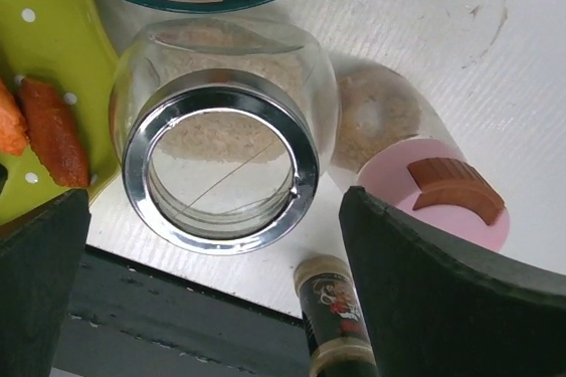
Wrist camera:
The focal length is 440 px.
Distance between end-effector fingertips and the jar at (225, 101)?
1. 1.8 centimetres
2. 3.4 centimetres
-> 2
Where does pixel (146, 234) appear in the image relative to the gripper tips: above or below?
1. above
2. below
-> 2
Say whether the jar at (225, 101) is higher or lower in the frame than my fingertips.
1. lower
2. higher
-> 2
